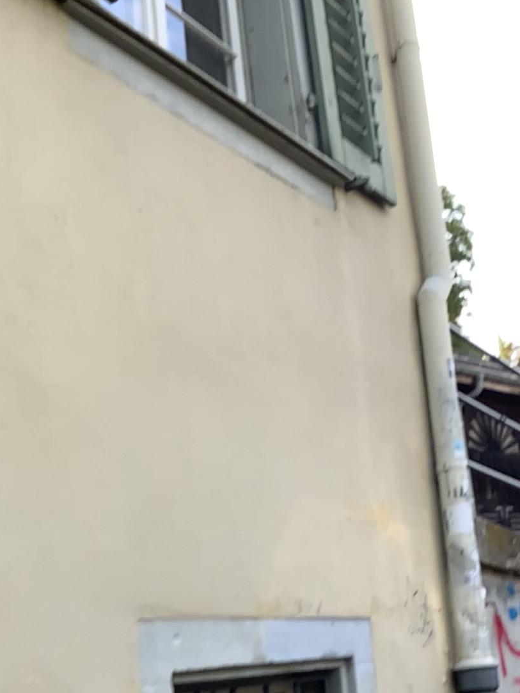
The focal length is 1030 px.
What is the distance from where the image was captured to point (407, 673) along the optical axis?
10.2 ft

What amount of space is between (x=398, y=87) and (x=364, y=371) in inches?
50.1

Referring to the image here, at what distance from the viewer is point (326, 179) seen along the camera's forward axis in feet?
11.4

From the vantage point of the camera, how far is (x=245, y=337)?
284 centimetres

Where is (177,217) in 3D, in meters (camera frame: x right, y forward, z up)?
(-0.21, 2.72, 0.33)

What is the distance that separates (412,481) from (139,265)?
1376mm

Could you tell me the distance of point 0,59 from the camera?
231cm

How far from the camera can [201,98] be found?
2.91 m

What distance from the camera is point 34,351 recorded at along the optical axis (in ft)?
7.08

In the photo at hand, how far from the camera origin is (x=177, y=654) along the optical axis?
2340 millimetres

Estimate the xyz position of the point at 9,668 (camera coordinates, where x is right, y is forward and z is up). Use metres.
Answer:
(-0.46, 1.90, -0.59)

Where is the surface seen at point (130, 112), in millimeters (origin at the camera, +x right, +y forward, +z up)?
(-321, 2659, 580)

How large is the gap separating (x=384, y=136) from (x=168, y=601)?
214 cm

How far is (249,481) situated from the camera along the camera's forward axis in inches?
106

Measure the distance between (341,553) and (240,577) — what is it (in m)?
0.51

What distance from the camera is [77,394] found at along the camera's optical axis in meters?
2.23
